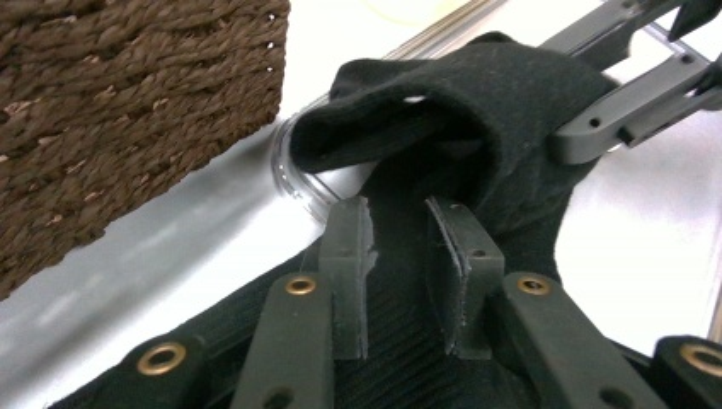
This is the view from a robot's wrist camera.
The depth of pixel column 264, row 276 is 101 millimeters.
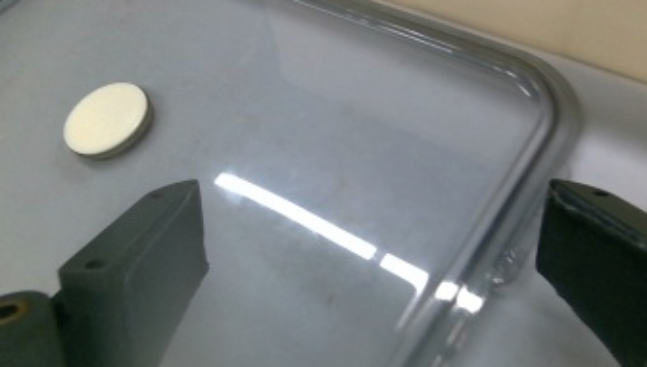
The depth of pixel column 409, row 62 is 154 millimeters.
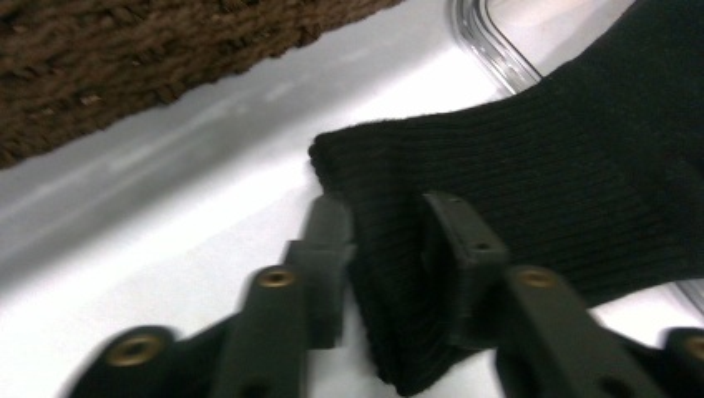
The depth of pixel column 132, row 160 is 110 millimeters.
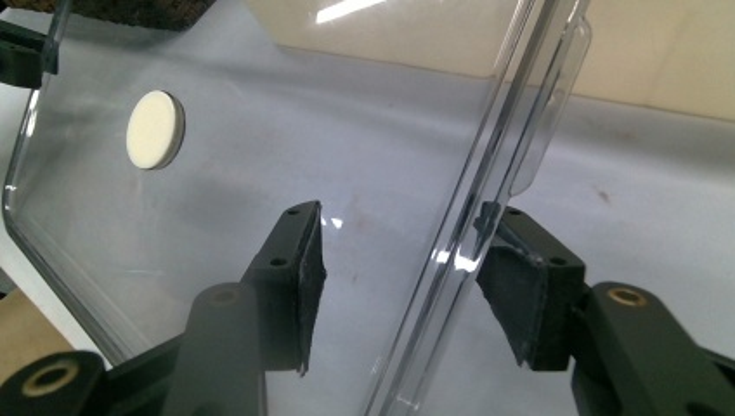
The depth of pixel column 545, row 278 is 68 millimeters.
